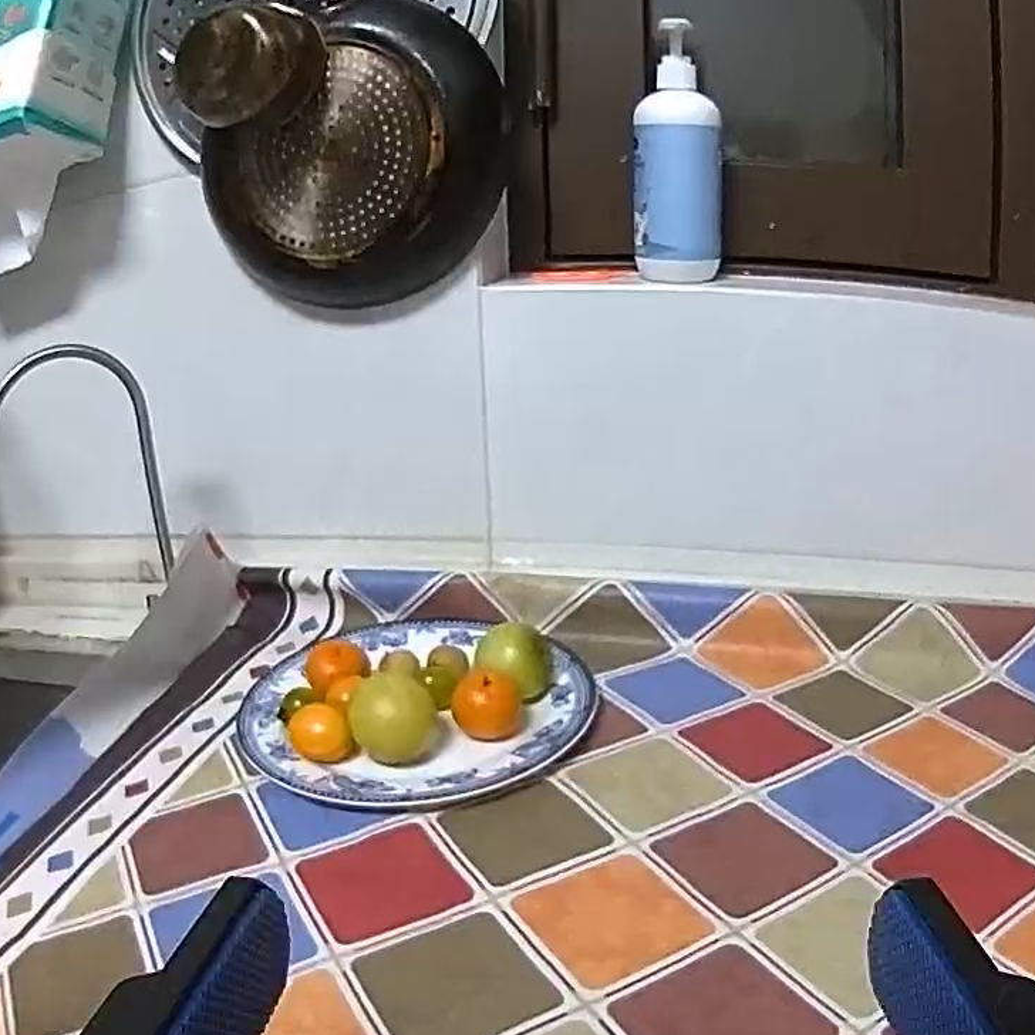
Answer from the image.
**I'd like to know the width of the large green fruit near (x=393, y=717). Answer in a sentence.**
In reality, the large green fruit near (x=393, y=717) is 2 in wide.

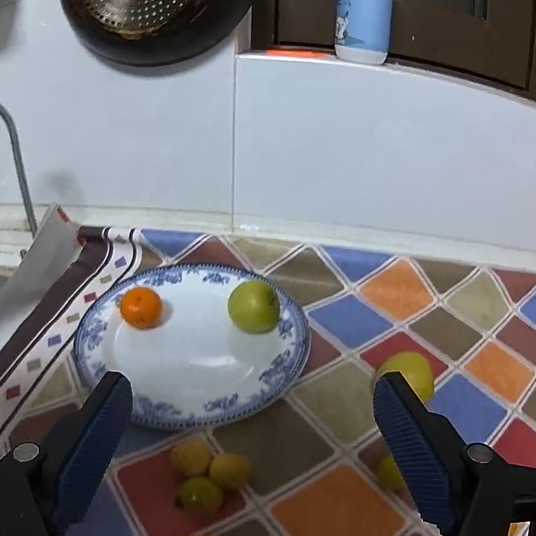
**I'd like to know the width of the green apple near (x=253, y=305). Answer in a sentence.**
In reality, the green apple near (x=253, y=305) is 2 in wide.

